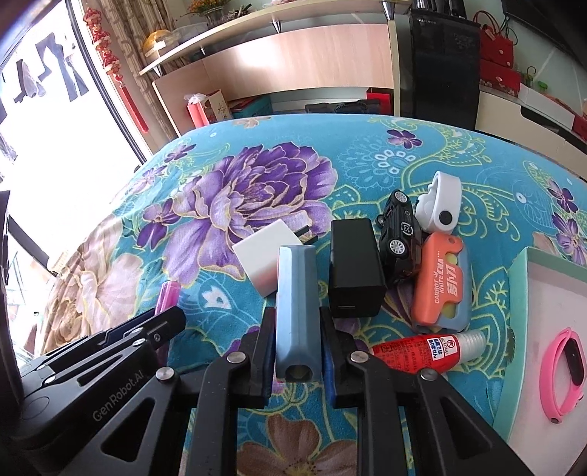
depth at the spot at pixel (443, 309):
10.9cm
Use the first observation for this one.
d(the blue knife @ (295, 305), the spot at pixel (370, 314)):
6.0cm
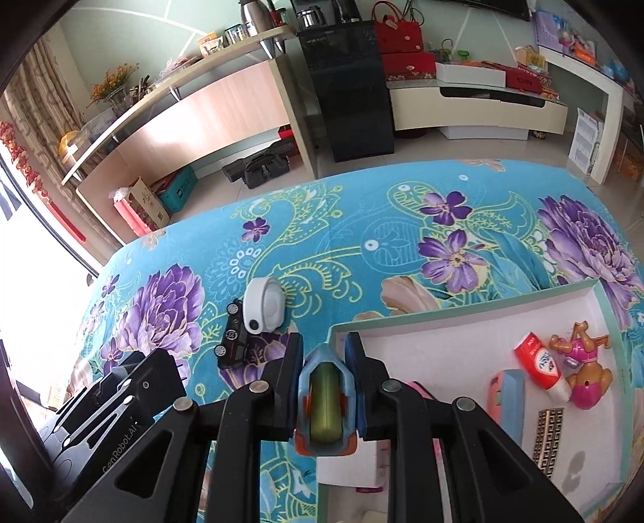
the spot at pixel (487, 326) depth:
17.9cm
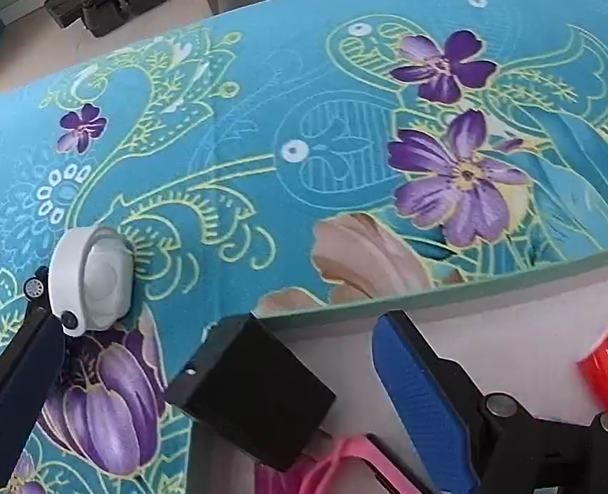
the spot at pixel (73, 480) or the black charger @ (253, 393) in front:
the black charger @ (253, 393)
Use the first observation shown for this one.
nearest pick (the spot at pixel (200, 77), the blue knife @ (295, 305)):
the blue knife @ (295, 305)
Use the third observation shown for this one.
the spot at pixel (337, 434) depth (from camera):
17.5cm
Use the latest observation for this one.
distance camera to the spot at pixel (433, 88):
23.8cm
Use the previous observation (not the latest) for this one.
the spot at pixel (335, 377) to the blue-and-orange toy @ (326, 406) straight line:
1.3cm
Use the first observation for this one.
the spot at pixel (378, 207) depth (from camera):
18.8cm
